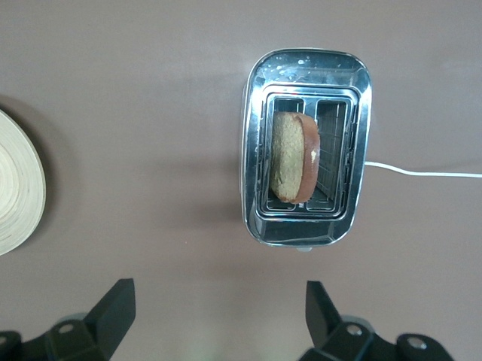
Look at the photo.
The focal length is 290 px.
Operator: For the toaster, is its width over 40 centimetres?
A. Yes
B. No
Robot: B.
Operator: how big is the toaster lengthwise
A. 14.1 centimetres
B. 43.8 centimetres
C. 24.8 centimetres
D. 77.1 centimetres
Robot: C.
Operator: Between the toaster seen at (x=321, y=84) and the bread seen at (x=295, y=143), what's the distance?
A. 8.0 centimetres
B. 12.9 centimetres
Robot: A.
